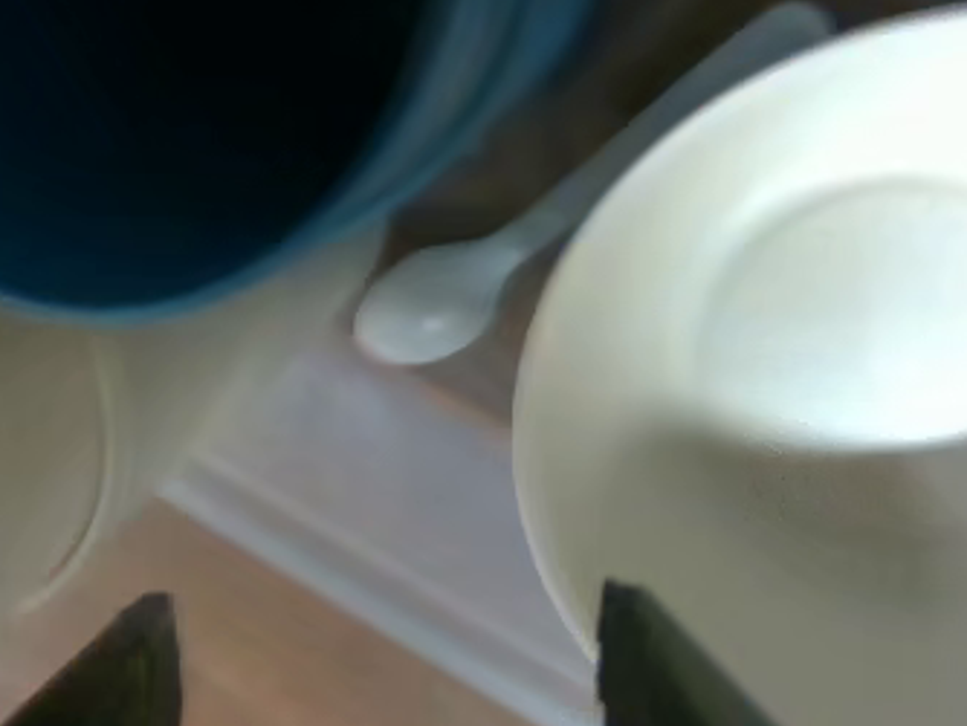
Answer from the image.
how far do the fingers have to go forward to get to the white utensil at (427, 305)
a. 20 cm
b. 33 cm
-> a. 20 cm
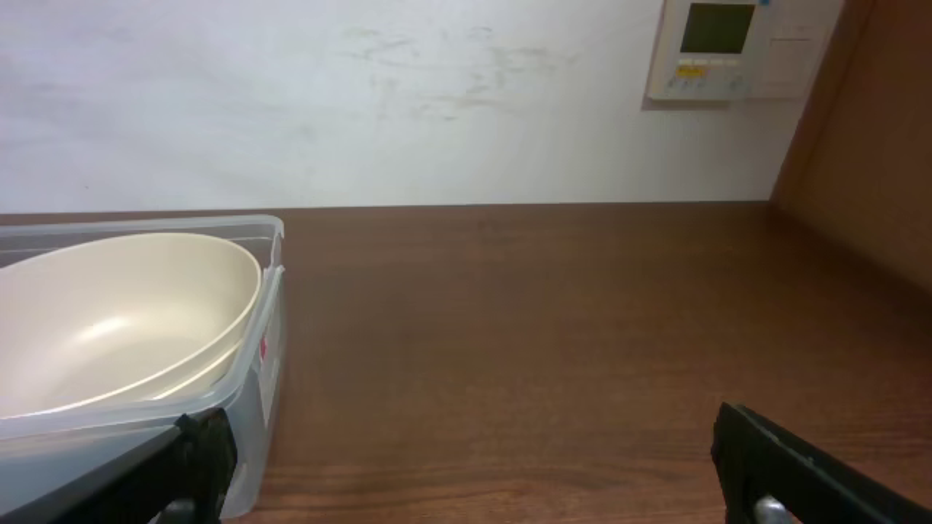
how far do the fingers have to go forward to get to the container at (56, 444)
a. 6 cm
b. 4 cm
-> a. 6 cm
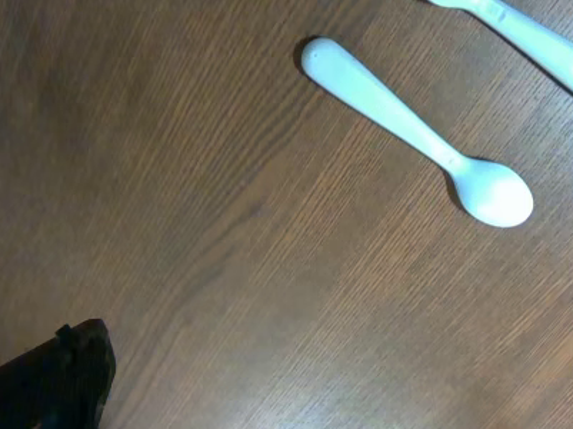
how far do the fingers have to go forward to get to the white utensil at (493, 192)
a. 31 cm
b. 61 cm
c. 16 cm
d. 119 cm
-> c. 16 cm
